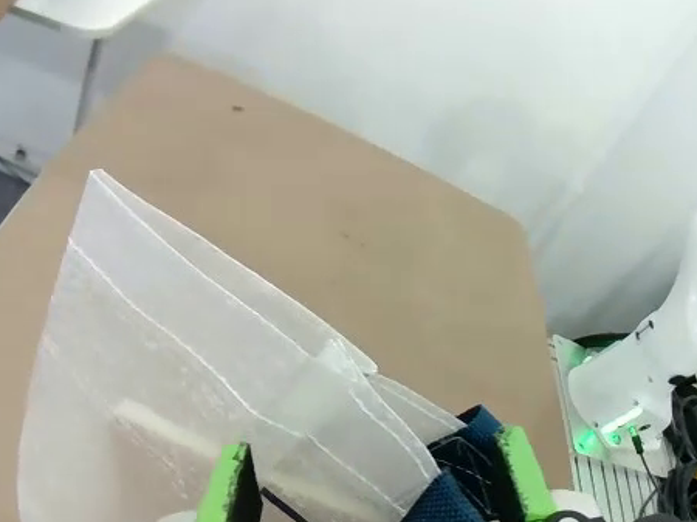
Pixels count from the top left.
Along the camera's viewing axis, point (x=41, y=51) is 120 centimetres out.
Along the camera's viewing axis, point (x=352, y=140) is 76 centimetres out.
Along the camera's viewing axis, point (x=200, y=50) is 120 centimetres out.
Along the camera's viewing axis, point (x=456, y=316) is 61 centimetres out.
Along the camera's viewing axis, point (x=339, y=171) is 70 centimetres out.
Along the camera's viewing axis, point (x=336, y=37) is 115 centimetres out.
